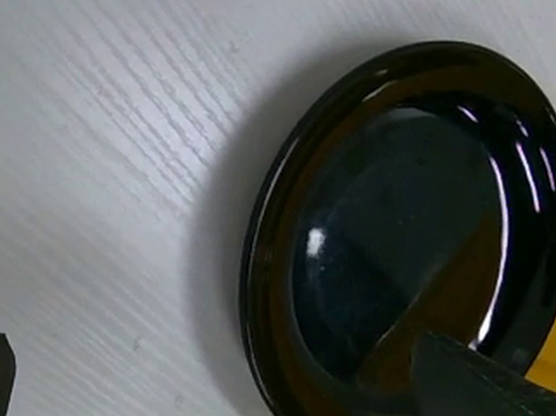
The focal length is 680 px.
the black plate at (415, 209) lateral side: right
fingertips to the black plate at (415, 209) along approach axis (inches): 3
